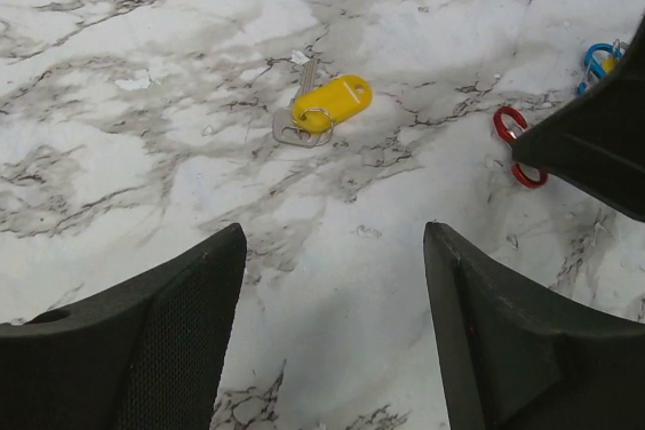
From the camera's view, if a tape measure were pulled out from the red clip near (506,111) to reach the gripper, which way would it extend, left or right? left
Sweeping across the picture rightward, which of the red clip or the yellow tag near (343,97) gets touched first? the yellow tag
